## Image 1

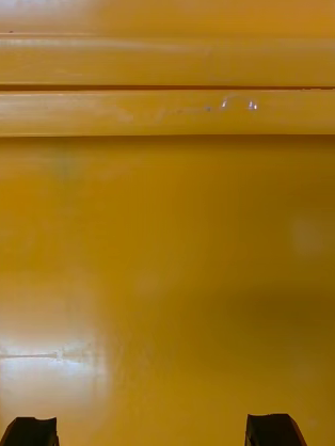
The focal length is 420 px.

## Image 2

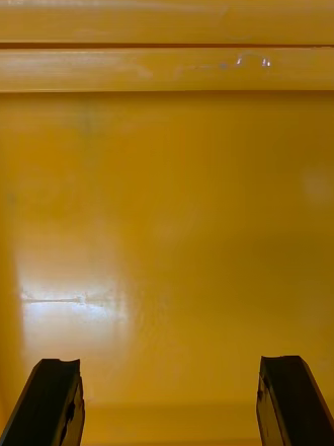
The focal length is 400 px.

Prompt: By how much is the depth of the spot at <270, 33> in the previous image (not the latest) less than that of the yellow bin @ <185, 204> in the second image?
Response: 35 mm

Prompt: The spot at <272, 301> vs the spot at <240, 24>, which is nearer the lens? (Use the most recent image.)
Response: the spot at <240, 24>

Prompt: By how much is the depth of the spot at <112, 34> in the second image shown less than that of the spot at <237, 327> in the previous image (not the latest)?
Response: 117 mm

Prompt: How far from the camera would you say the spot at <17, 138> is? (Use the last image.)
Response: roughly 213 mm

